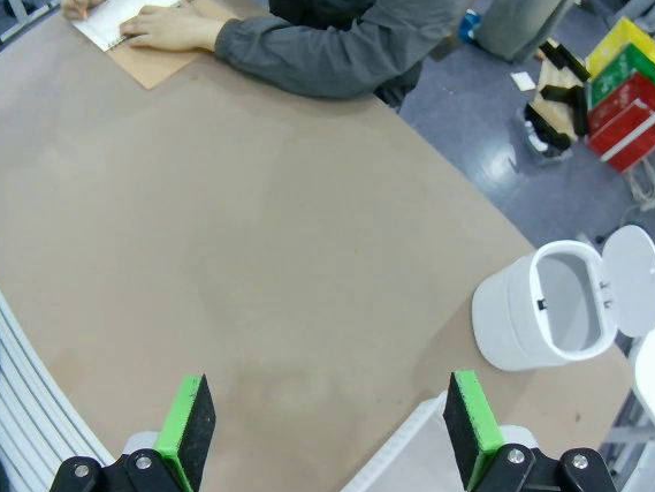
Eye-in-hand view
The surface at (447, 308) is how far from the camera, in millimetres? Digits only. 511
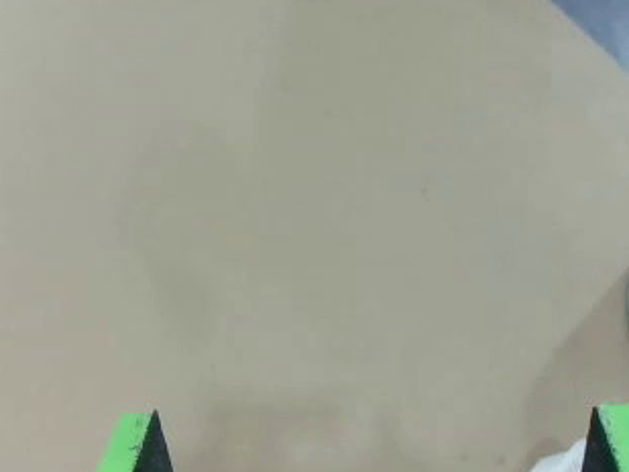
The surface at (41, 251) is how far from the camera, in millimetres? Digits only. 483
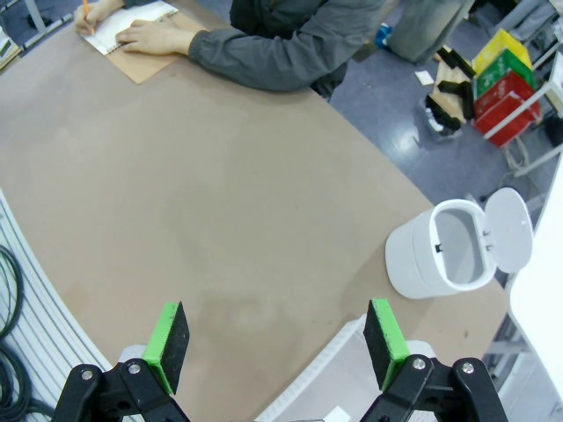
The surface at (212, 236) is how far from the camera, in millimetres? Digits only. 482
